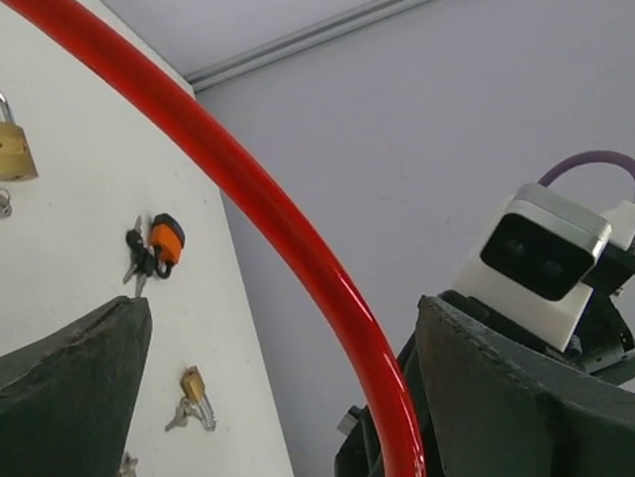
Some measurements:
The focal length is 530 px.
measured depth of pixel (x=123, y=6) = 68.6 cm
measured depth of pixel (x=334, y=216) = 87.0 cm
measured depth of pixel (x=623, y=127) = 80.4 cm
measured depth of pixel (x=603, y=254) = 23.6 cm
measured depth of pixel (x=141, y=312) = 13.8 cm
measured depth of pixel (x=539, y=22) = 84.4 cm
